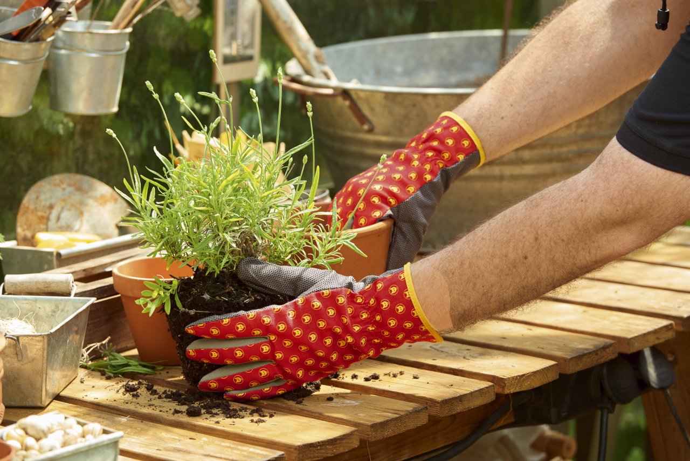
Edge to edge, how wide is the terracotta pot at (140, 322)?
0.4ft

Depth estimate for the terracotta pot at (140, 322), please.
4.9ft

